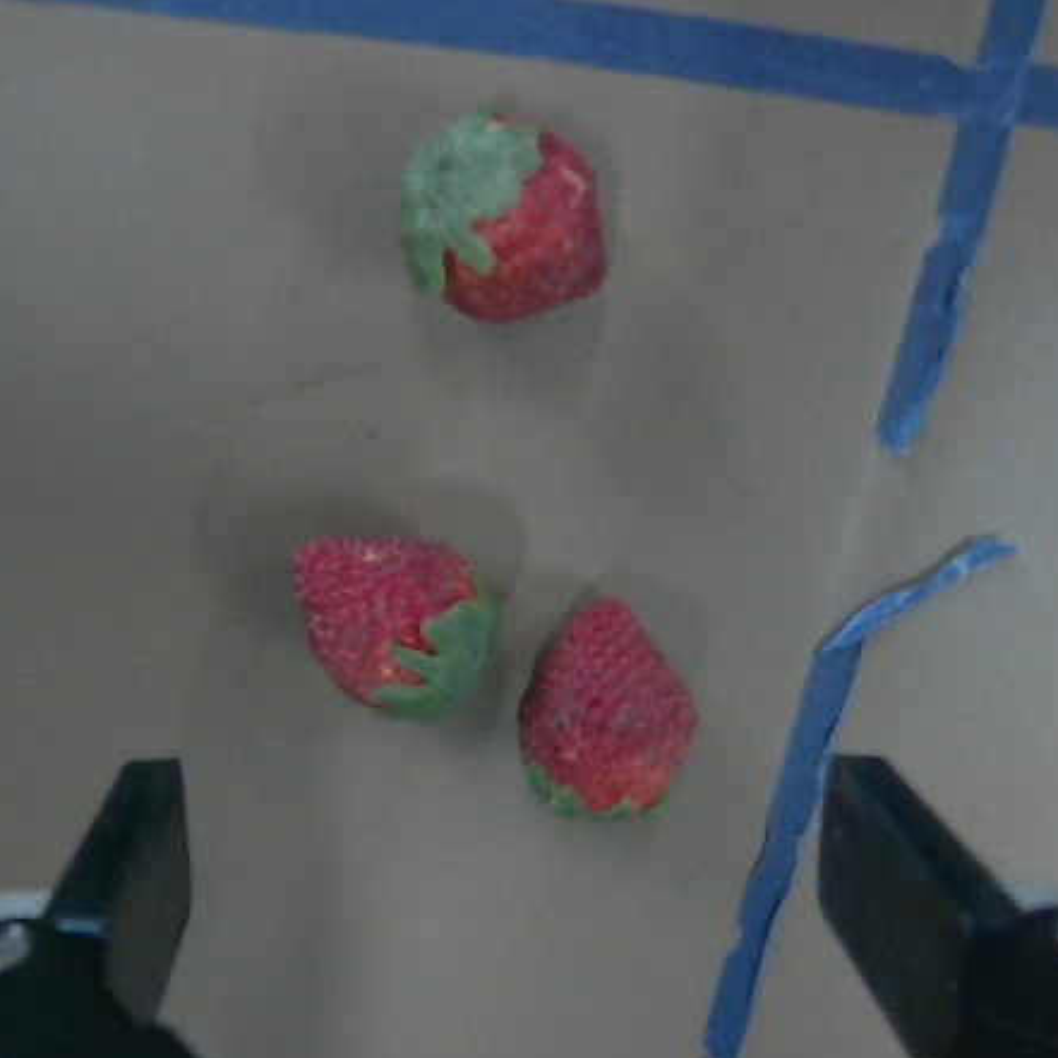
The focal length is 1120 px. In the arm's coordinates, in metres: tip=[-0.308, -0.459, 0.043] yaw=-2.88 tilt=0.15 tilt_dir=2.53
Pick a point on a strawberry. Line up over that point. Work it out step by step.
Strawberry: at (500, 205)
Going straight down, the gripper lands at: (473, 701)
Gap right in the picture ~ 0.004 m
Gap up in the picture ~ 0.081 m
Picture right, in the arm's axes = (cos(yaw), sin(yaw)) = (cos(-2.88), sin(-2.88)) = (-0.966, -0.259)
Picture up, in the arm's axes = (-sin(yaw), cos(yaw)) = (0.259, -0.966)
Move = gap right * picture right + gap up * picture up = 0.004 * (-0.966, -0.259) + 0.081 * (0.259, -0.966) = (0.017, -0.079) m
New position = tip + move = (-0.308, -0.459) + (0.017, -0.079) = (-0.291, -0.538) m
Distance to move = sqrt(0.017**2 + (-0.079)**2) = 0.081 m
Lined up to begin with (within 0.02 m)? 0.081 >= 0.02, so no
